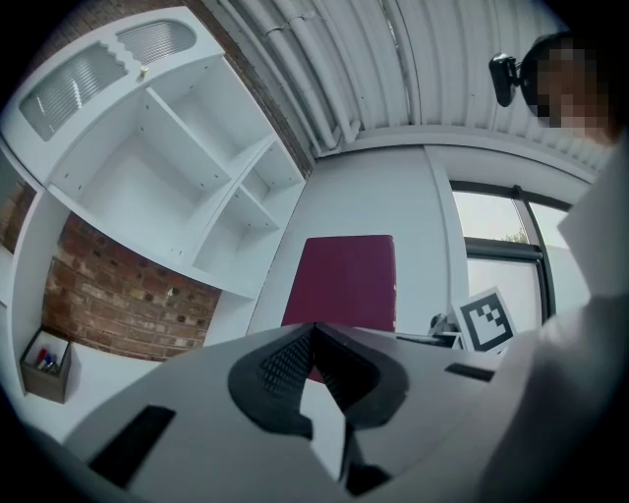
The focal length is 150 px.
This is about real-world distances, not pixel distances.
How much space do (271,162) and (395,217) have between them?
2.494 feet

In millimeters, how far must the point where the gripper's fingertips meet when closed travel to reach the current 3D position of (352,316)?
88

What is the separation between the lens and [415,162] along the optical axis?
95.6 centimetres

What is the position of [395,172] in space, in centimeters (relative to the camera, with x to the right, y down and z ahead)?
(62.5, -60.6, 98.1)

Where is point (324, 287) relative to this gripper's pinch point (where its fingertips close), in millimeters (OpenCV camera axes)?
(8, 0, 105)

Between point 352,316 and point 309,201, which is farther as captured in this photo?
point 309,201

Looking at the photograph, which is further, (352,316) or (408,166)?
(408,166)

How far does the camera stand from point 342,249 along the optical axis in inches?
9.58

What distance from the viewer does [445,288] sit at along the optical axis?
0.550 m

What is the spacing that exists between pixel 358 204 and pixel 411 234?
1.317 ft

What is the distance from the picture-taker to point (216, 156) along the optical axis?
0.531 meters

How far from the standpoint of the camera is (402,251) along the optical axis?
716 mm

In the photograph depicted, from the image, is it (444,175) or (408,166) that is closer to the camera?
(444,175)

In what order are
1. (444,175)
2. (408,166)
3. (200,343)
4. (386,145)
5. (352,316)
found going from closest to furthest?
(352,316) < (200,343) < (444,175) < (408,166) < (386,145)

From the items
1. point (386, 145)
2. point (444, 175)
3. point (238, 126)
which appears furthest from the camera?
point (386, 145)

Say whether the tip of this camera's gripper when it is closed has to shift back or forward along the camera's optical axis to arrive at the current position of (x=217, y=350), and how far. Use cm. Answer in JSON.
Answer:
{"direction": "back", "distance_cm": 5.1}

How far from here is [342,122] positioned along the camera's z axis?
2.833 ft

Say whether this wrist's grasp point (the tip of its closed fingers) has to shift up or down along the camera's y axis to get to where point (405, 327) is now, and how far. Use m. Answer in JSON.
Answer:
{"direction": "down", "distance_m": 0.288}

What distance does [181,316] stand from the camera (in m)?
0.502

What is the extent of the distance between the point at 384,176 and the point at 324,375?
124.6cm

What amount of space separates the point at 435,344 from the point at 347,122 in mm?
1284

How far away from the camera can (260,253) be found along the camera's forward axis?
2.026 ft

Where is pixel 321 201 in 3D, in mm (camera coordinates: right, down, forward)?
(60, -384, 1125)

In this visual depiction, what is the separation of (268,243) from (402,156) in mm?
1293

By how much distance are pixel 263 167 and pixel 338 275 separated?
0.752 metres

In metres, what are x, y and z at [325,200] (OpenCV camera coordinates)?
(0.090, -0.388, 1.112)

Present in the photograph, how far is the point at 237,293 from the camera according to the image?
46.3 cm
